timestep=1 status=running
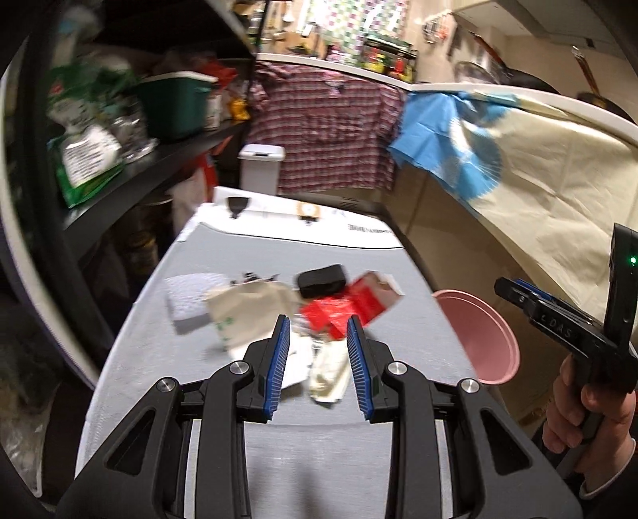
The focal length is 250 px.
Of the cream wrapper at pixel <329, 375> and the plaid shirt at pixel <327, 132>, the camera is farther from the plaid shirt.
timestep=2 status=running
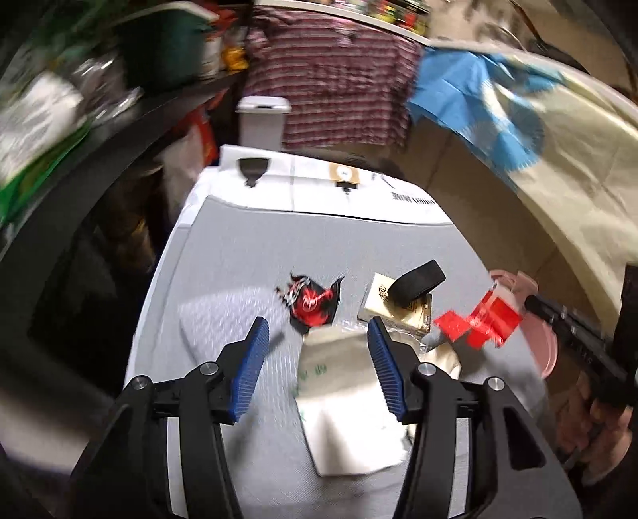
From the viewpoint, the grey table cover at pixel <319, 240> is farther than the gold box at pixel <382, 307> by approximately 8.9 centimeters.
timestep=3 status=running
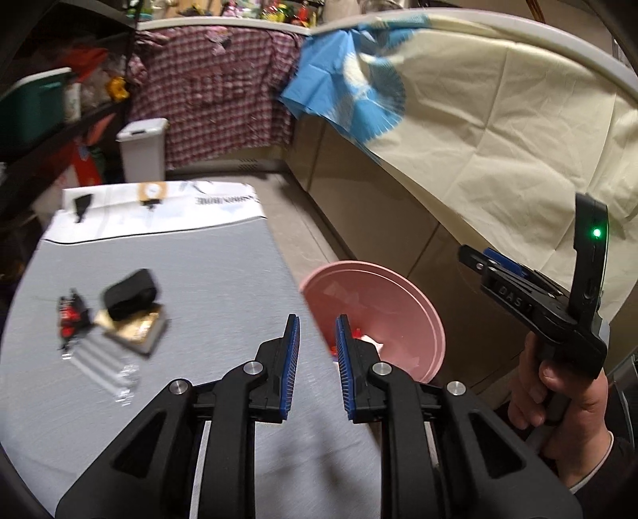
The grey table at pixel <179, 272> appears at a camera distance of 28.5 centimeters.
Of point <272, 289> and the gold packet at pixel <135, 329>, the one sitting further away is point <272, 289>.
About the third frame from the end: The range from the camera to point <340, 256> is 46.4 centimeters.
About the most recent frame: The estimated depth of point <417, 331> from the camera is 41.0 centimeters.
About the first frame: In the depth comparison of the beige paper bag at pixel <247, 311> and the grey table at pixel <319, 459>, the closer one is the grey table.
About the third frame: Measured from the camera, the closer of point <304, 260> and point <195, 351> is point <195, 351>.
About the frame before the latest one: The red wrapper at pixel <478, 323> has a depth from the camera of 18.7 centimeters.
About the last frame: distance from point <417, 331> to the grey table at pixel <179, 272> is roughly 40.0 centimeters
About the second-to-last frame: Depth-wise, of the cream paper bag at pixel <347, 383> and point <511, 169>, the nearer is the cream paper bag at pixel <347, 383>.
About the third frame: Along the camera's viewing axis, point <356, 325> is 51.2 centimeters out.
